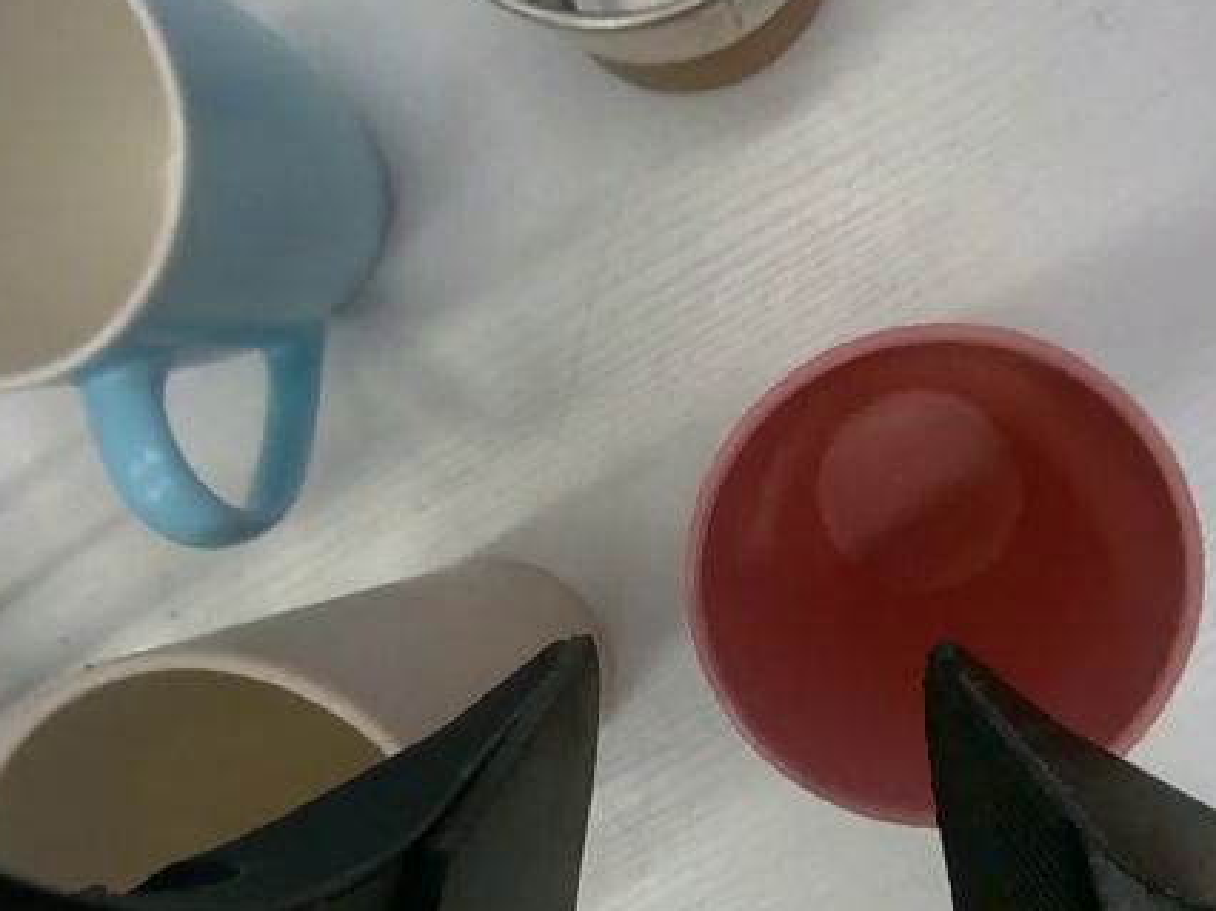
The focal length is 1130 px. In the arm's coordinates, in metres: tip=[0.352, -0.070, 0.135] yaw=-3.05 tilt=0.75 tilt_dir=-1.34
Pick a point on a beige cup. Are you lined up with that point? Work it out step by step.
Beige cup: pixel (161, 755)
Spot straight below the gripper: (821, 510)
Offset right in the image ~ -0.113 m
Offset up in the image ~ -0.035 m
Image right, in the arm's axes = (cos(yaw), sin(yaw)) = (cos(-3.05), sin(-3.05)) = (-0.996, -0.091)
Image up, in the arm's axes = (-sin(yaw), cos(yaw)) = (0.091, -0.996)
Move = offset right * image right + offset up * image up = -0.113 * (-0.996, -0.091) + (-0.035) * (0.091, -0.996) = (0.109, 0.045) m
Target = tip + move = (0.352, -0.070) + (0.109, 0.045) = (0.461, -0.025) m
Distance to move = sqrt(0.109**2 + 0.045**2) = 0.118 m
Lined up (within 0.02 m)? 0.118 >= 0.02, so no
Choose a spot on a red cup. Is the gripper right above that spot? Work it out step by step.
Red cup: pixel (943, 484)
Spot straight below the gripper: (821, 510)
Offset right in the image ~ 0.028 m
Offset up in the image ~ 0.005 m
Image right, in the arm's axes = (cos(yaw), sin(yaw)) = (cos(-3.05), sin(-3.05)) = (-0.996, -0.091)
Image up, in the arm's axes = (-sin(yaw), cos(yaw)) = (0.091, -0.996)
Move = offset right * image right + offset up * image up = 0.028 * (-0.996, -0.091) + 0.005 * (0.091, -0.996) = (-0.027, -0.008) m
Target = tip + move = (0.352, -0.070) + (-0.027, -0.008) = (0.325, -0.078) m
Distance to move = sqrt((-0.027)**2 + (-0.008)**2) = 0.028 m
Lined up (within 0.02 m)? 0.028 >= 0.02, so no
